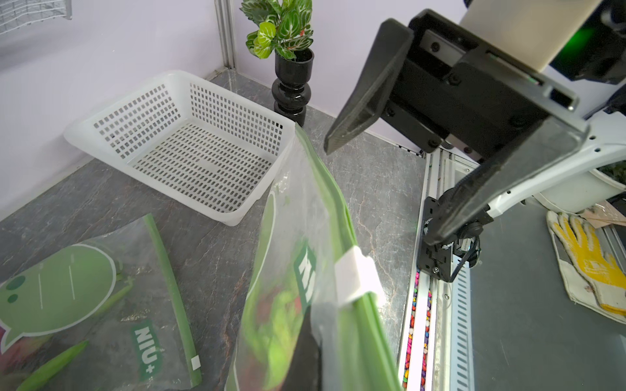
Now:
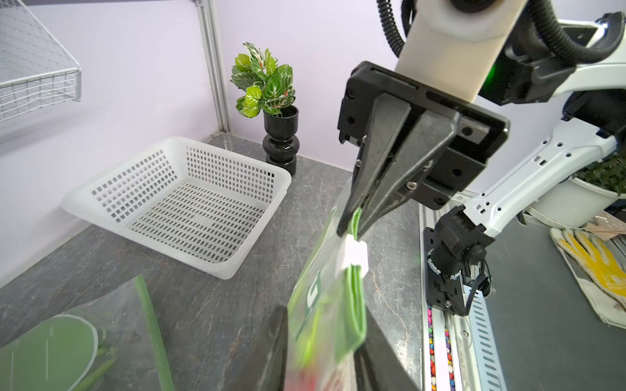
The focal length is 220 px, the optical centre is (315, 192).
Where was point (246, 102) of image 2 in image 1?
[258, 41]
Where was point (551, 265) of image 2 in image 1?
[538, 245]
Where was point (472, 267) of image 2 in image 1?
[465, 240]
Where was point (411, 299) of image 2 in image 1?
[403, 262]
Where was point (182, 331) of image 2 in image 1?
[190, 268]
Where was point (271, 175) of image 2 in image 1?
[279, 126]
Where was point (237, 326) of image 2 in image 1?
[241, 269]
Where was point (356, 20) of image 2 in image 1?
out of view
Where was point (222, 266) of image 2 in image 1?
[230, 216]
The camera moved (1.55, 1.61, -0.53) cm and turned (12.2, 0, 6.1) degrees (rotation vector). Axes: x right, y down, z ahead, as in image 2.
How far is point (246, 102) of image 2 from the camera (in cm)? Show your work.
In image 1: (258, 41)
Lens distortion: small, but non-square pixels can throw off triangulation
Estimated depth ≈ 43.1 cm
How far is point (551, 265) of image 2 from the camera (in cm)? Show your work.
In image 1: (538, 245)
Lens distortion: small
Corrected for the turn = (538, 245) rotated by (-12.2, 0, -6.1) degrees = (560, 271)
Parallax in x = 560 - 551 = 9 px, too small to triangulate
Estimated depth ≈ 53.4 cm
